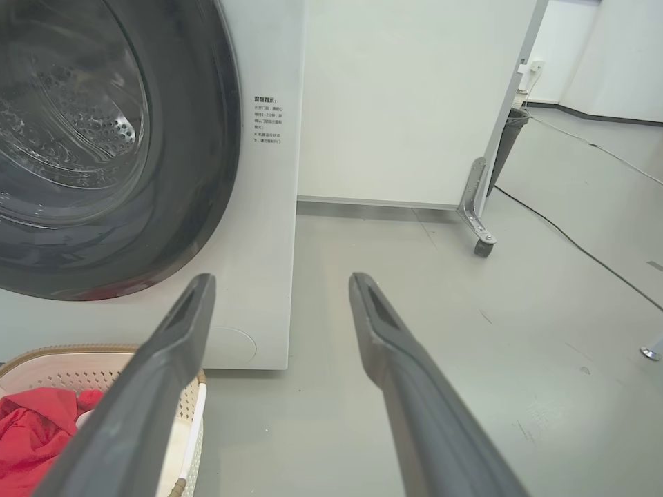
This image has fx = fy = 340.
(1) Which one is closer up, the laundry basket seen at 52,373 or the surface at 474,160?
Solution: The laundry basket seen at 52,373
(2) Is the surface at 550,116 nearer the camera than the surface at 428,65, or is it the reverse?
Solution: The surface at 428,65
(3) The laundry basket seen at 52,373 is how far from the surface at 416,61?
Solution: 100.5 centimeters
(4) How far away does the surface at 532,358 sit from the point where this was shot?
Solution: 71.1 centimeters
